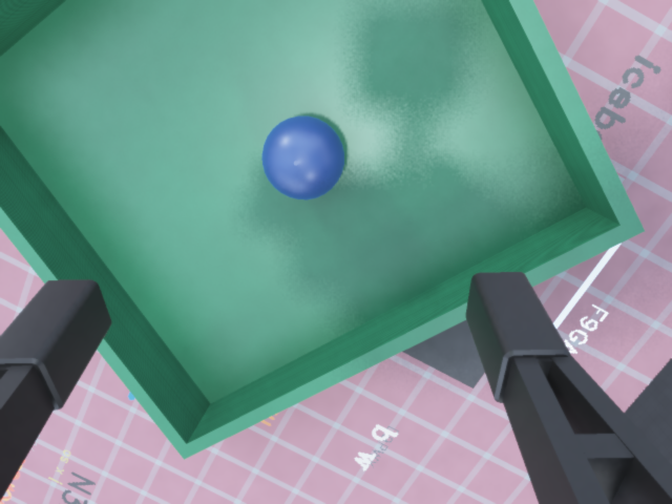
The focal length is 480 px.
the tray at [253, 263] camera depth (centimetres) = 24.3
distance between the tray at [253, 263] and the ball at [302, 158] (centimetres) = 7.4
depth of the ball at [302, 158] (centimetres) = 19.0
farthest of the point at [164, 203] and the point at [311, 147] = point at [164, 203]
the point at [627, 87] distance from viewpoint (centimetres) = 20.5
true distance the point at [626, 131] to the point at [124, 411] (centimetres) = 29.8
